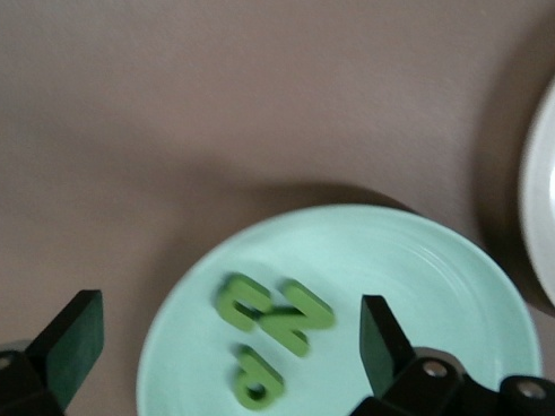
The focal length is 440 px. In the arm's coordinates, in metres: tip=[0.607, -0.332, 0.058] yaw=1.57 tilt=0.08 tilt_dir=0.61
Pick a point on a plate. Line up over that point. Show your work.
Plate: pixel (426, 269)
Going straight down, the gripper lands at: (234, 259)
Gap right in the image ~ 0.097 m
Gap up in the image ~ -0.008 m
Image right, in the arm's axes = (cos(yaw), sin(yaw)) = (cos(1.57), sin(1.57)) = (0.001, 1.000)
Image up, in the arm's axes = (-sin(yaw), cos(yaw)) = (-1.000, 0.001)
Move = gap right * image right + gap up * image up = 0.097 * (0.001, 1.000) + (-0.008) * (-1.000, 0.001) = (0.008, 0.097) m
New position = tip + move = (0.607, -0.332) + (0.008, 0.097) = (0.615, -0.235) m
Length of the move = sqrt(0.008**2 + 0.097**2) = 0.097 m
Lined up before the move (within 0.02 m)? 0.097 >= 0.02, so no
